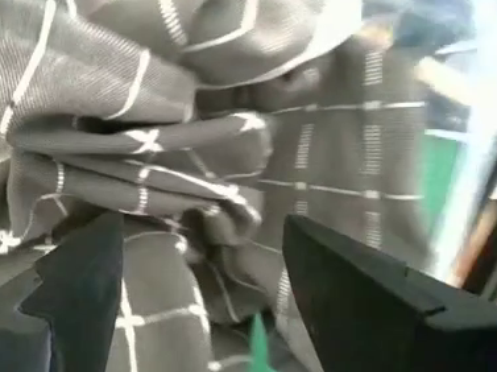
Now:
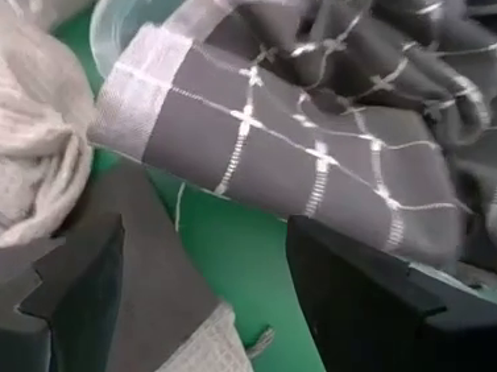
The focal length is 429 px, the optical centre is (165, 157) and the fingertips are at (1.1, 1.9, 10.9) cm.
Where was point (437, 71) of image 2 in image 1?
[187, 186]
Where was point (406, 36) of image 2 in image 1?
[139, 161]
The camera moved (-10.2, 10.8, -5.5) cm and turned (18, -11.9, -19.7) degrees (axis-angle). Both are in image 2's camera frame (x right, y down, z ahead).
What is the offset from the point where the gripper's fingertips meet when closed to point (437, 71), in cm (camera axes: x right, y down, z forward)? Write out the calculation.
Match in image 1: (187, 186)
Lens distortion: small
With the camera's turn undone = (187, 186) rotated by (-18, 11.9, 19.7) degrees = (245, 353)
Shift in y = 353 - 71 = 282 px
Pixels from centre = 353 - 157 = 196 px
Depth = (focal length * move down - pixels from centre * move ahead) / shift = (429 * 10.8 - 196 * (-5.5)) / 282 = (4633.2 - (-1078)) / 282 = 5711.2 / 282 = 20.3 cm
Right of the camera = (x - centre x) * depth / focal length = (437 - 165) * 20.3 / 429 = 12.9 cm
Down from the camera = (y - centre y) * depth / focal length = (71 - 157) * 20.3 / 429 = -4.1 cm
Offset = (right, down, depth) - fingertips = (12.9, -4.1, 20.3) - (1.1, 1.9, 10.9) = (11.8, -6.0, 9.4) cm
Between the fingers? no
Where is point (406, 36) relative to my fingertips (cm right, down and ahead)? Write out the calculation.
Match in image 1: (139, 161)
Lens distortion: small
With the camera's turn undone = (139, 161) rotated by (-18, 11.9, 19.7) degrees = (204, 305)
Shift in y = 305 - 36 = 269 px
Pixels from centre = 305 - 157 = 148 px
Depth = (focal length * move down - pixels from centre * move ahead) / shift = (429 * 10.8 - 148 * (-5.5)) / 269 = (4633.2 - (-814)) / 269 = 5447.2 / 269 = 20.2 cm
Right of the camera ≈ 11.5 cm
Down from the camera ≈ -5.8 cm
Offset = (right, down, depth) - fingertips = (11.5, -5.8, 20.2) - (1.1, 1.9, 10.9) = (10.4, -7.7, 9.3) cm
Between the fingers? no
